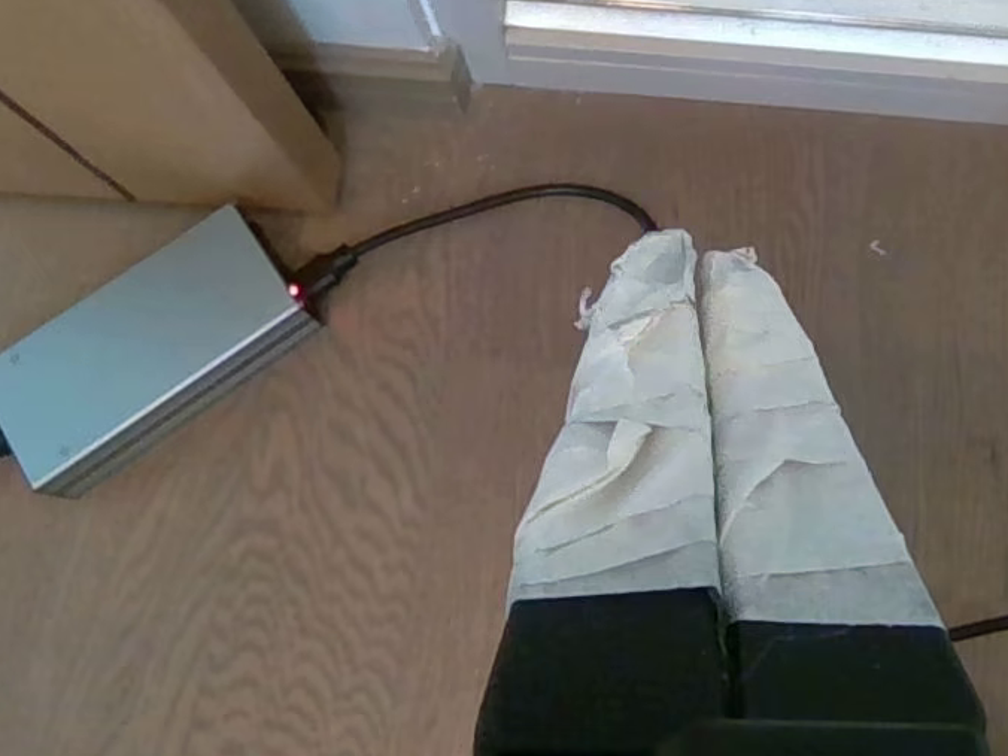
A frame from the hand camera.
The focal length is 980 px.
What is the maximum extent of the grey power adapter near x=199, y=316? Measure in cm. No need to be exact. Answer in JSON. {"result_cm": 21}
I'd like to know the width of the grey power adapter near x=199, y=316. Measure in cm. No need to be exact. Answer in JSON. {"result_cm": 11}
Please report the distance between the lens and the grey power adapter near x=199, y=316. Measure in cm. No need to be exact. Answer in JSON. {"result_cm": 67}
